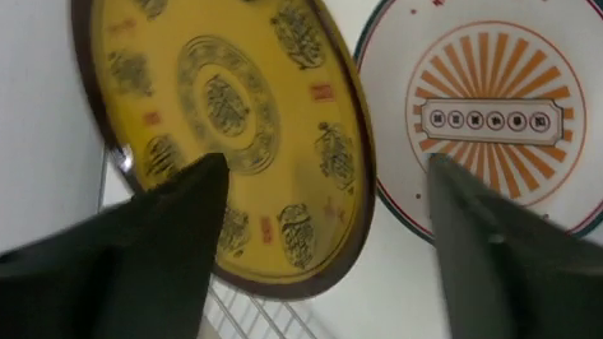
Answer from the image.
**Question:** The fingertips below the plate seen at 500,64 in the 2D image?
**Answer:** Yes

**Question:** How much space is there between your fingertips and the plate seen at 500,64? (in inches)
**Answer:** About 6.7 in

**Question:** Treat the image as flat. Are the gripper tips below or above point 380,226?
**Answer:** Above

